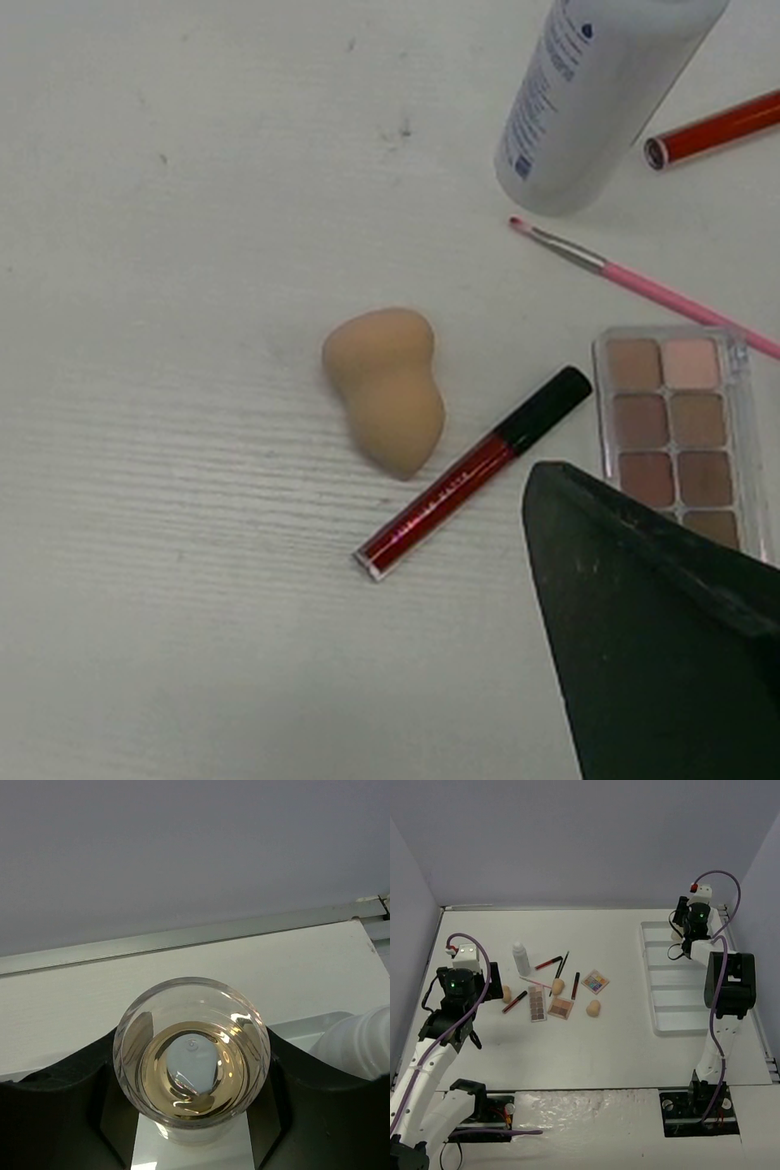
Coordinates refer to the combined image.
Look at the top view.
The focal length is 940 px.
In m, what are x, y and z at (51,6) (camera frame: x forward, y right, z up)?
(0.371, -0.141, 0.160)

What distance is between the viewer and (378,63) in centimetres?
37.4

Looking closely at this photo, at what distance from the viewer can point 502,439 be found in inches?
13.01

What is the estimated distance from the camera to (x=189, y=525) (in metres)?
0.327

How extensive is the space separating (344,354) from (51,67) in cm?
17.8

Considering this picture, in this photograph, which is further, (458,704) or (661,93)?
(458,704)

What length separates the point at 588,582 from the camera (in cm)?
12.4

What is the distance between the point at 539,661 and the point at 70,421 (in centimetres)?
18.6

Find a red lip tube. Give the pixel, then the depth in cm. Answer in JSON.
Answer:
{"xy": [472, 472], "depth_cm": 32.8}

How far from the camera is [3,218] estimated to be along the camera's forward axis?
34.9 centimetres

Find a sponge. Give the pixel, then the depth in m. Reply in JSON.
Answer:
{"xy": [385, 390], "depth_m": 0.314}

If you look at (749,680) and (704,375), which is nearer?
(749,680)

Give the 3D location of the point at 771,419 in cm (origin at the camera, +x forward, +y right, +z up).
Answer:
(35.1, 13.6, -1.0)

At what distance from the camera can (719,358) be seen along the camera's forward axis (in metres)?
0.352

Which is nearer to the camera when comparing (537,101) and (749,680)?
(749,680)

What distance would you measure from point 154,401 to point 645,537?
25.4 cm

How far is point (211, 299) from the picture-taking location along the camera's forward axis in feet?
1.137

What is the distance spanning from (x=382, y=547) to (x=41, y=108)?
22.0 centimetres

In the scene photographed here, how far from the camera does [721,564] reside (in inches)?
4.05
